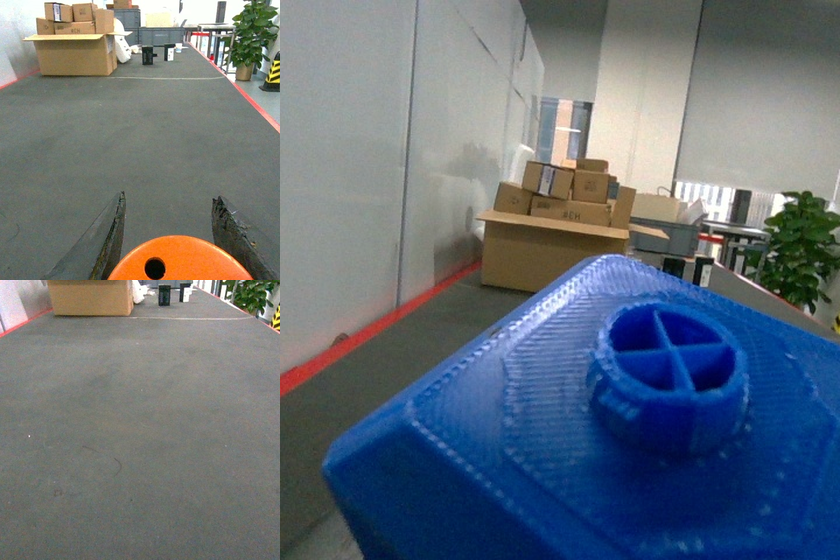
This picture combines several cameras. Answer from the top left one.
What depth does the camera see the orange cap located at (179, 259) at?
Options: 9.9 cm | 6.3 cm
6.3 cm
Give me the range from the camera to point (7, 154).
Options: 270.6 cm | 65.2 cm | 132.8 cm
65.2 cm
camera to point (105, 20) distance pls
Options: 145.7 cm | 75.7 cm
145.7 cm
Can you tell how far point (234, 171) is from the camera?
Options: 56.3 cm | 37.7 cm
56.3 cm
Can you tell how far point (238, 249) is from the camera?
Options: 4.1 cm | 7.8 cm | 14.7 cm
7.8 cm
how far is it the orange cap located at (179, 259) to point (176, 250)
0.3 cm
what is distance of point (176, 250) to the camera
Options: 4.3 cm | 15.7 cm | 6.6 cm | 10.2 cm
6.6 cm
